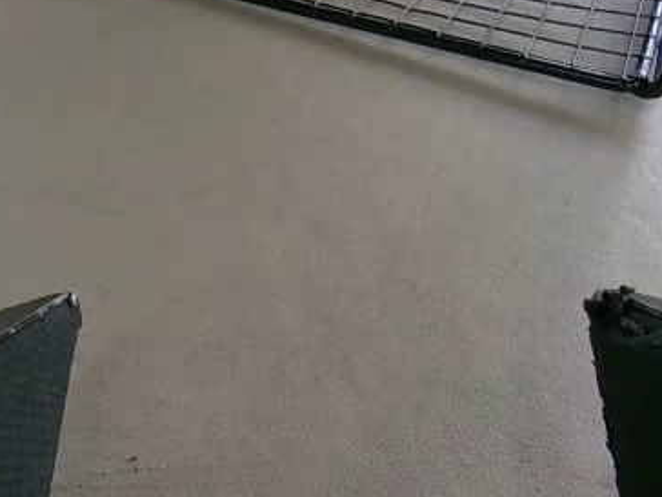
### Depth to the point at (x=200, y=261), please. Give it in centimeters. Tell me briefly.
Somewhere near 14.4 cm.

### I want to know how far the point at (x=624, y=81) is from the camera. Give it in centimeters. Tell me briefly.
20.1 cm or so.

### Range to the point at (x=44, y=483) (centimeters)? Tell me briefly.
8.3 cm.

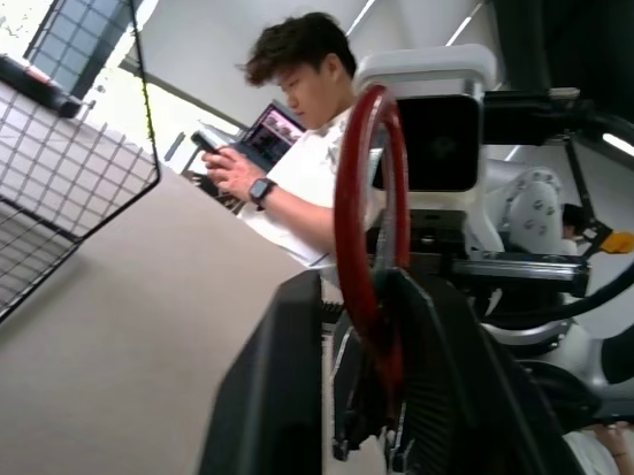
### Depth to the point at (x=368, y=73), please. Give it in centimeters. Tell me briefly.
Somewhere near 15.5 cm.

### I want to know how far the point at (x=487, y=52) is from the camera. Give it in centimeters. Tell me briefly.
14.6 cm or so.

### Range to the point at (x=281, y=309) (centimeters)? Tell me briefly.
7.5 cm.

